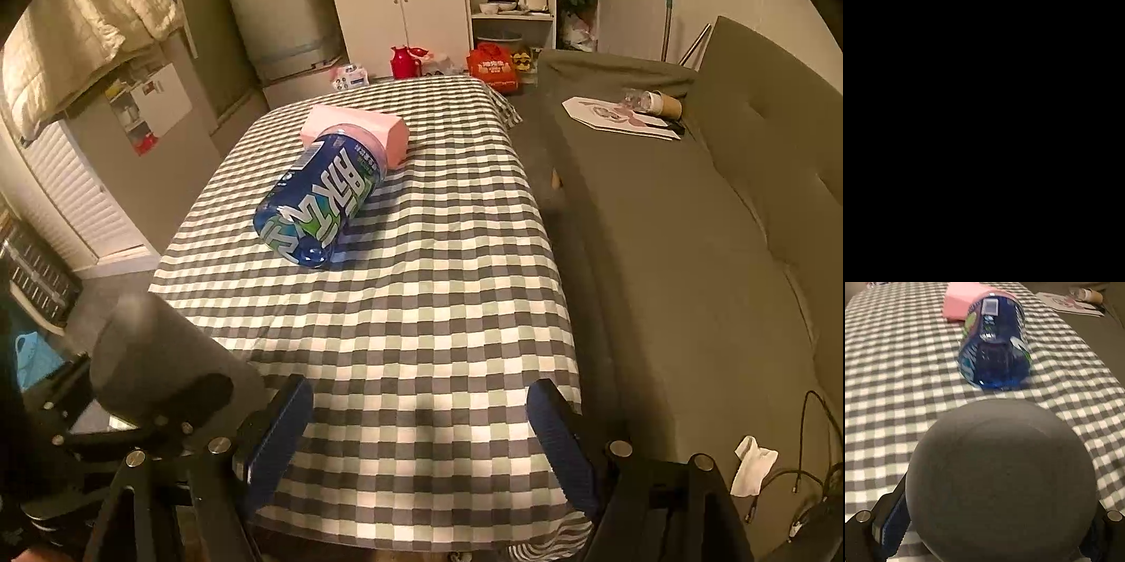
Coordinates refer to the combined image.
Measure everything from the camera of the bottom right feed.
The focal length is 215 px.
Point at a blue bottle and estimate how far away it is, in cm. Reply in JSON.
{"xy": [996, 346], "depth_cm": 17.3}
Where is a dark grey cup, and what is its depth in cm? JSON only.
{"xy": [1001, 489], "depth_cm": 7.2}
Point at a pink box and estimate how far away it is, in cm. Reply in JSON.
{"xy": [961, 298], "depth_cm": 24.5}
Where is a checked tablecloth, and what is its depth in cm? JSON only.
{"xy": [874, 395], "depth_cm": 20.0}
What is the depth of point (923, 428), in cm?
18.5
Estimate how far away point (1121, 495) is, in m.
0.160
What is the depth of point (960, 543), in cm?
6.6
